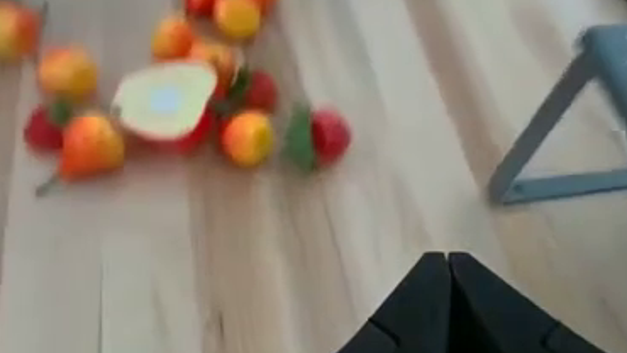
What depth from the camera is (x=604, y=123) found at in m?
0.391

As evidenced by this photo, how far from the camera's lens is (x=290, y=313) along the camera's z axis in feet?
0.946

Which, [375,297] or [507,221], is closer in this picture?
[375,297]

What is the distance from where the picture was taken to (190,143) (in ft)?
1.066

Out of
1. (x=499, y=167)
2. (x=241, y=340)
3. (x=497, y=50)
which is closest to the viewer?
(x=241, y=340)

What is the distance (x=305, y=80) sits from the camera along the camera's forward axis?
0.380 meters

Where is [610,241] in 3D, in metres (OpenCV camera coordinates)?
(0.191, 0.042, 0.332)

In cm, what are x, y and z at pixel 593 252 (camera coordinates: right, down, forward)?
(17.7, 4.8, 32.6)

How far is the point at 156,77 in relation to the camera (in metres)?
0.328

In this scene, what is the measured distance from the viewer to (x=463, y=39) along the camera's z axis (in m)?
0.424

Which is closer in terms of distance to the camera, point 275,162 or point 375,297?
point 375,297

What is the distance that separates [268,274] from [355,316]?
0.168 ft

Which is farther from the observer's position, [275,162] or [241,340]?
[275,162]

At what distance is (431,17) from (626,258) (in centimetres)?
23.4

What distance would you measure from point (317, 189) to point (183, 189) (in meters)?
0.075

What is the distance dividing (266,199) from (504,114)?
0.183 meters

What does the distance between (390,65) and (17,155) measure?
238 millimetres

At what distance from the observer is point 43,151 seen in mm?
328

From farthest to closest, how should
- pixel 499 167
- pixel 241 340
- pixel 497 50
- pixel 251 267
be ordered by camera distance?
pixel 497 50, pixel 499 167, pixel 251 267, pixel 241 340

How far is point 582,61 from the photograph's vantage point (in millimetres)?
239

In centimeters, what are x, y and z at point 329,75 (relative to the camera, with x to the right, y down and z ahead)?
(1.2, -7.0, 38.6)

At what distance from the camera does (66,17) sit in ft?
1.273

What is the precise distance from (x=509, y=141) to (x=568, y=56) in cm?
12.0
